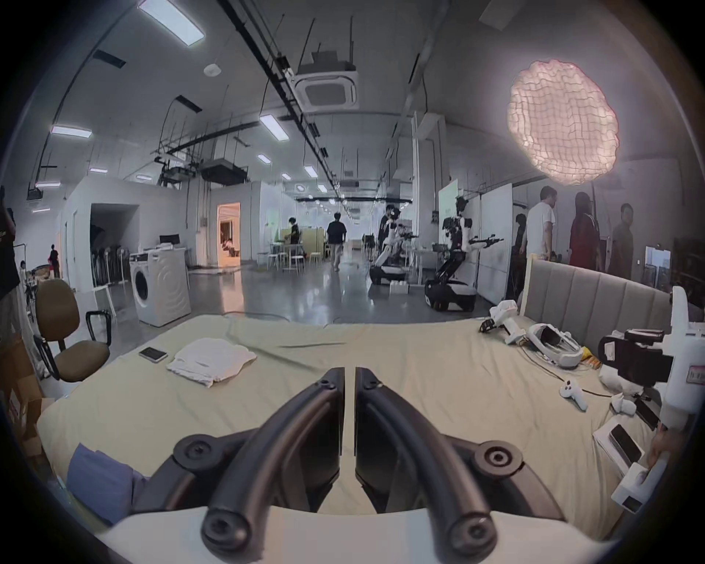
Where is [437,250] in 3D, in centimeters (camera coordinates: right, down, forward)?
(140.1, -53.2, 325.8)

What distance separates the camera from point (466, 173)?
5.50 m

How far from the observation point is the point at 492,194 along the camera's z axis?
97.95 inches

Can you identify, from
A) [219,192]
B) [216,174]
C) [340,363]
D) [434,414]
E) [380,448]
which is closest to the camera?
[380,448]

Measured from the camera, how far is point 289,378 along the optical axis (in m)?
0.55

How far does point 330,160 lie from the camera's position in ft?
22.06

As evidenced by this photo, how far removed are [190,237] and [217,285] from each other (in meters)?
3.23

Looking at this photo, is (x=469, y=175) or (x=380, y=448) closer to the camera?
(x=380, y=448)

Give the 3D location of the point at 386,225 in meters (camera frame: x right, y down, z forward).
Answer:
(0.663, -1.134, 3.982)

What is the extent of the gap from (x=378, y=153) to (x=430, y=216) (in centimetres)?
320.6

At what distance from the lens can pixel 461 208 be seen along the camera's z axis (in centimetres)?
240.6

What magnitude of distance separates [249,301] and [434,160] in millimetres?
5891

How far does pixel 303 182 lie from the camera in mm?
6713

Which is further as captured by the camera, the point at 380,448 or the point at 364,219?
the point at 364,219

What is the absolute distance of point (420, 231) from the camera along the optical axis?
545.6cm

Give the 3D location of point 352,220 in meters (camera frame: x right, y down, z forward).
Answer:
(-0.021, -2.088, 6.798)

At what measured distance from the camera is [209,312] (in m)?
2.31

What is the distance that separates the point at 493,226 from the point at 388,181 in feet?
15.84

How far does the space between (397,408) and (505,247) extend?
3054 mm

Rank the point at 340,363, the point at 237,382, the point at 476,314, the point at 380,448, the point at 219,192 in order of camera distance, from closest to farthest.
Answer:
1. the point at 380,448
2. the point at 237,382
3. the point at 340,363
4. the point at 476,314
5. the point at 219,192

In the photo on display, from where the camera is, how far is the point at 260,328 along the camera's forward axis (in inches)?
34.74

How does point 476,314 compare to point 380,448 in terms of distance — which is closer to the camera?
point 380,448

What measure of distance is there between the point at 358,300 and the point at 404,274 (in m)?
1.28
